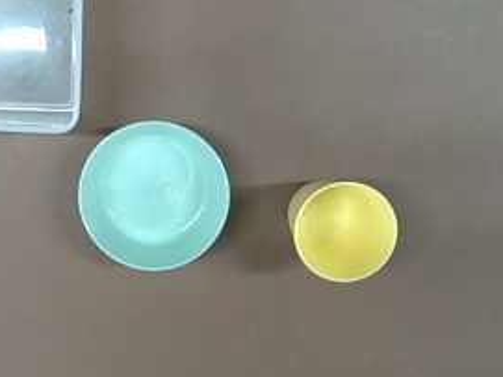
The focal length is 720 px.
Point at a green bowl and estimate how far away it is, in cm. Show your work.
Position in the image: (153, 188)
Edge pixels: (78, 195), (229, 195)
Apparent span = 229 - 78 = 151 px
Physical span ≈ 12.4 cm
Depth = focal length * physical span / apparent span = 720 * 12.4 / 151 = 59.1 cm
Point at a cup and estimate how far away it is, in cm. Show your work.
Position in the image: (344, 225)
Edge pixels: (342, 182), (342, 281)
Apparent span = 281 - 182 = 99 px
Physical span ≈ 8.0 cm
Depth = focal length * physical span / apparent span = 720 * 8.0 / 99 = 58.2 cm
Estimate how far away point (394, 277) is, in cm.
62.6
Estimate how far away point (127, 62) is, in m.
0.600
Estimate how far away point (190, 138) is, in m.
0.592
